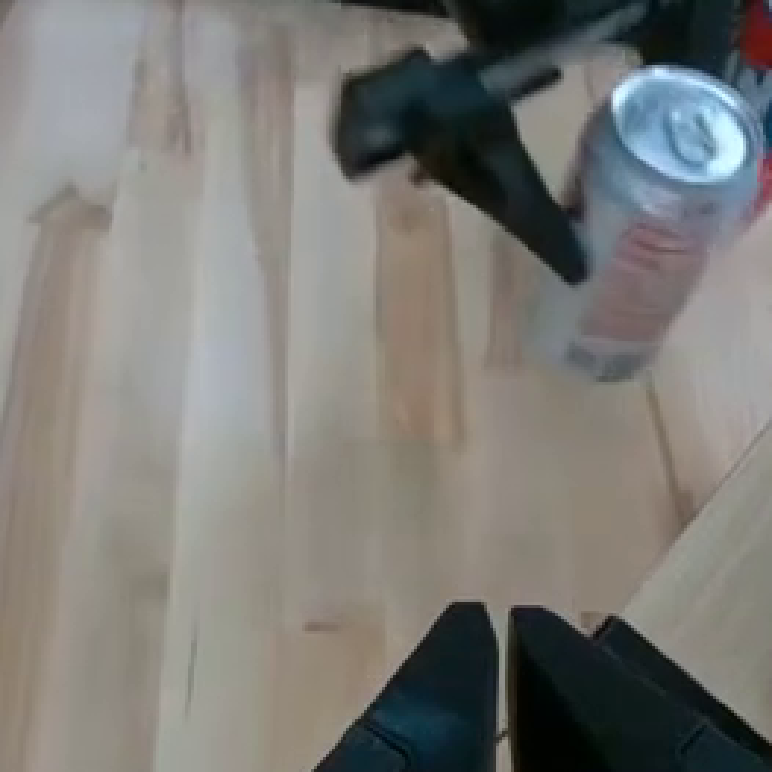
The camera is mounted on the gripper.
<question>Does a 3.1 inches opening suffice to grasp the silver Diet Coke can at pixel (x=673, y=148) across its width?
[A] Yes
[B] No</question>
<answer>[A] Yes</answer>
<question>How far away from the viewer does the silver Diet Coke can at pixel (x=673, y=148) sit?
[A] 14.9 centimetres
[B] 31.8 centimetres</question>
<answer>[B] 31.8 centimetres</answer>
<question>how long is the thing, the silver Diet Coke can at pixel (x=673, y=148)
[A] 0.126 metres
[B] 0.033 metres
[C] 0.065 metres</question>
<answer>[A] 0.126 metres</answer>
